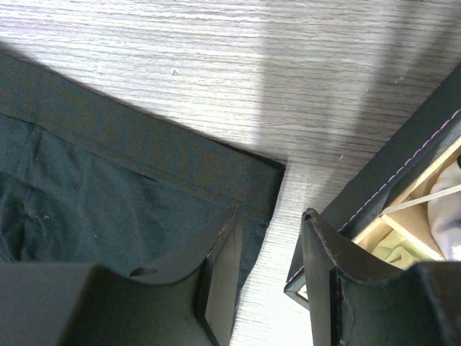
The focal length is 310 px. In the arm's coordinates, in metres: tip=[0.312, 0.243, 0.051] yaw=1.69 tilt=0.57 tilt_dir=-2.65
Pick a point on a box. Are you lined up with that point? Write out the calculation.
Box: pixel (436, 123)
Spot straight below the gripper: (285, 185)
Gap right in the image ≈ 0.067 m
Gap up in the image ≈ 0.046 m
Image right, in the arm's axes = (cos(yaw), sin(yaw)) = (cos(1.69), sin(1.69)) = (-0.119, 0.993)
Image up, in the arm's axes = (-sin(yaw), cos(yaw)) = (-0.993, -0.119)
Move = gap right * image right + gap up * image up = 0.067 * (-0.119, 0.993) + 0.046 * (-0.993, -0.119) = (-0.054, 0.061) m
New position = tip + move = (0.312, 0.243) + (-0.054, 0.061) = (0.258, 0.304) m
Distance to move = sqrt((-0.054)^2 + 0.061^2) = 0.081 m
Lined up (within 0.02 m)? 0.081 >= 0.02, so no
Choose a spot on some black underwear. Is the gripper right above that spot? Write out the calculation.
Black underwear: pixel (82, 210)
Spot straight below the gripper: (285, 185)
Gap right in the image ≈ -0.141 m
Gap up in the image ≈ -0.027 m
Image right, in the arm's axes = (cos(yaw), sin(yaw)) = (cos(1.69), sin(1.69)) = (-0.119, 0.993)
Image up, in the arm's axes = (-sin(yaw), cos(yaw)) = (-0.993, -0.119)
Move = gap right * image right + gap up * image up = -0.141 * (-0.119, 0.993) + (-0.027) * (-0.993, -0.119) = (0.044, -0.137) m
New position = tip + move = (0.312, 0.243) + (0.044, -0.137) = (0.356, 0.106) m
Distance to move = sqrt(0.044^2 + (-0.137)^2) = 0.144 m
Lined up (within 0.02 m)? 0.144 >= 0.02, so no
